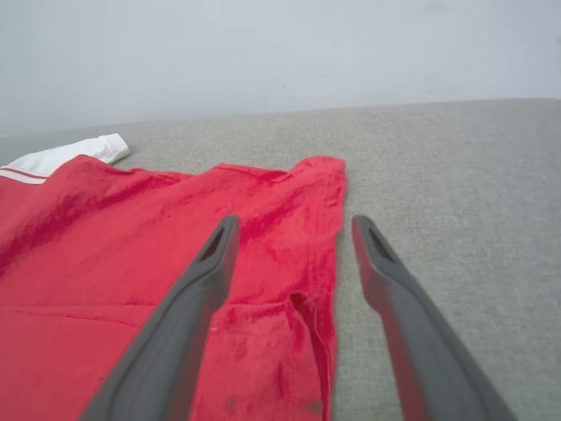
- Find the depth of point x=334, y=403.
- 5.3 in
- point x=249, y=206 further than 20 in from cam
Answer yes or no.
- no
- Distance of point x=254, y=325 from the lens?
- 6.4 in
